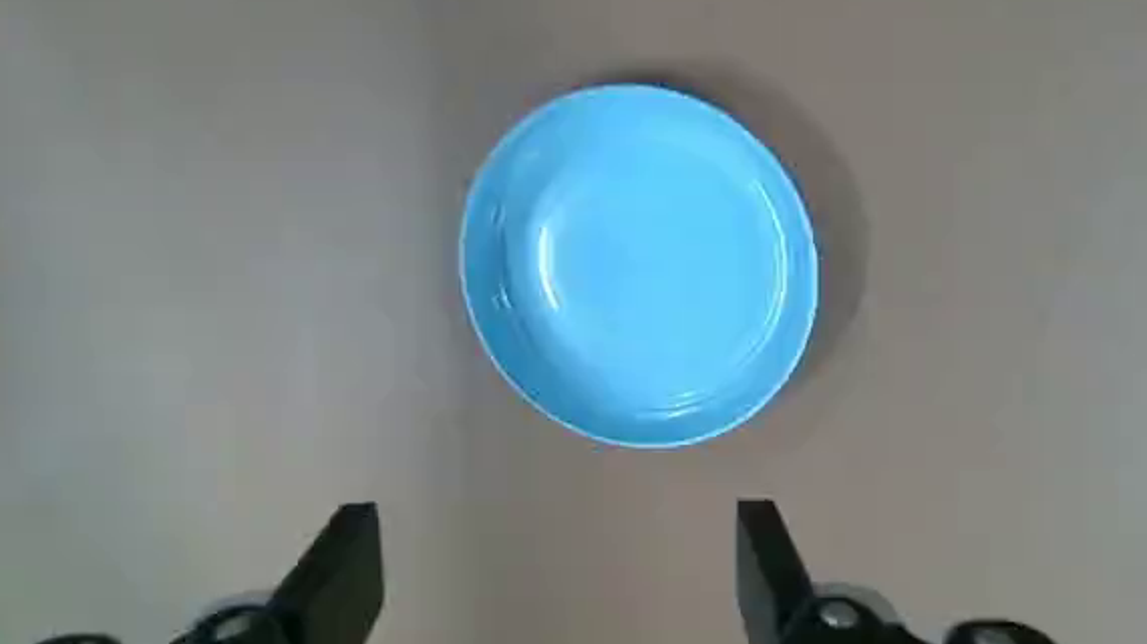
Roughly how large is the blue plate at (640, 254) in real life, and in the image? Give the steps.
Actual span ≈ 19.4 cm
Opposite edges: (639, 85), (639, 445)
Span in pixels = 445 - 85 = 360 px
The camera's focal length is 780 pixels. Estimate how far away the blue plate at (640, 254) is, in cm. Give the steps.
Distance from the camera = focal length * actual span / span in pixels = 780 * 19.4 / 360 = 42.0 cm
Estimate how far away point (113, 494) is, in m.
0.62
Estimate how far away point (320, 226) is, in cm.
49.3
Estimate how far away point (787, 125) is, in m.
0.38
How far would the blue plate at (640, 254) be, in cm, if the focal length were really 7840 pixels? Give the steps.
Distance from the camera = focal length * actual span / span in pixels = 7840 * 19.4 / 360 = 422.5 cm
